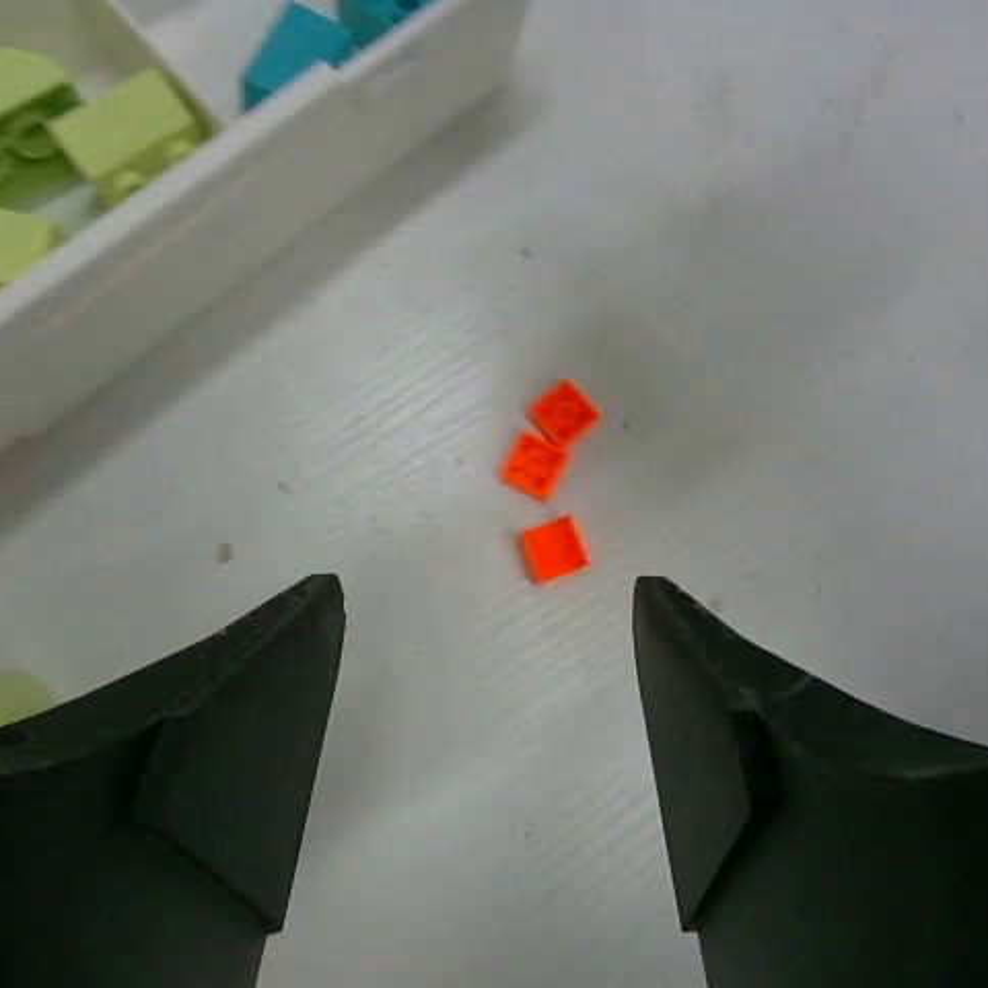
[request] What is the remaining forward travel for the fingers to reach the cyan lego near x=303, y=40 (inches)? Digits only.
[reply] 6.1
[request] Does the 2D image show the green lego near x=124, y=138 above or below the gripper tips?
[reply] above
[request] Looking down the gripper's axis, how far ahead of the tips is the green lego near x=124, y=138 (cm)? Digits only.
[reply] 12.3
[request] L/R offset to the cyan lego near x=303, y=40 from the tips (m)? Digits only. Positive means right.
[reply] -0.056
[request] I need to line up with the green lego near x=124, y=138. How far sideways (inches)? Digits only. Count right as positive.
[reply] -3.9
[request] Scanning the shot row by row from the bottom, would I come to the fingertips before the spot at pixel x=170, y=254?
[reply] yes
